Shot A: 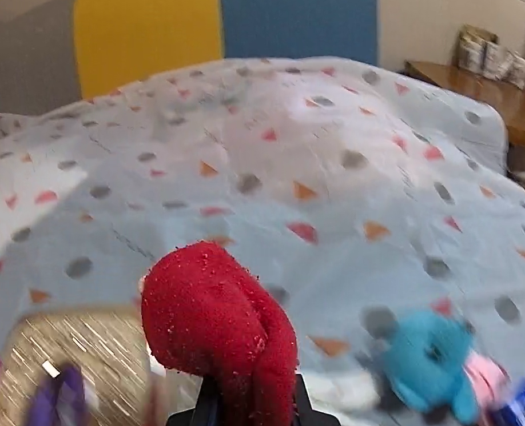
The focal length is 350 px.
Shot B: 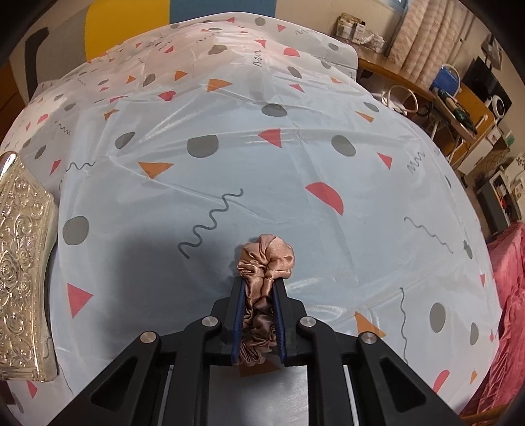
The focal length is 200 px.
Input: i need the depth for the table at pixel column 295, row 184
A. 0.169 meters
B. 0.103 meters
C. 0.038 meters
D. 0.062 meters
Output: A
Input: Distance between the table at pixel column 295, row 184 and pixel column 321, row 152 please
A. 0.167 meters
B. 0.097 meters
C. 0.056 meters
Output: C
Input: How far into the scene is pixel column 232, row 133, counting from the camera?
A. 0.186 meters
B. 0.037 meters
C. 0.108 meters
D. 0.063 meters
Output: A
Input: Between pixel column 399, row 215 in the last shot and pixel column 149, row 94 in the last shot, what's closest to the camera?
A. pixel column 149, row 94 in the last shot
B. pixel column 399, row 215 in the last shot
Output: B
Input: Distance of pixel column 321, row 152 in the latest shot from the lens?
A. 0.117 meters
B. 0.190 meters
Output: B
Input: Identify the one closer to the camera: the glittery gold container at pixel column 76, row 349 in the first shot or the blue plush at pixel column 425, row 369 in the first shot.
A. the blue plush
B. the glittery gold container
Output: B
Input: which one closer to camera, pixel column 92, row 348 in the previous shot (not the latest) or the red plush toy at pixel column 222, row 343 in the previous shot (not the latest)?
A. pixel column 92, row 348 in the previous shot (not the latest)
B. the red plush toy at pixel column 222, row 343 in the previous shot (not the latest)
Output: B
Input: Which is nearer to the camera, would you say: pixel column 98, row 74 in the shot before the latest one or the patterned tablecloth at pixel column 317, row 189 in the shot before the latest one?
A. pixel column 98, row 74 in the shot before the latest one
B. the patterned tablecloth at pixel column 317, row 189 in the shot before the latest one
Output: B
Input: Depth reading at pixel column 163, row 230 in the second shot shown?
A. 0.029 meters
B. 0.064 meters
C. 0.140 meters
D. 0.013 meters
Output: C
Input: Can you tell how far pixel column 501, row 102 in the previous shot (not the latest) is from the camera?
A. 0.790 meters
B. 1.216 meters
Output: A
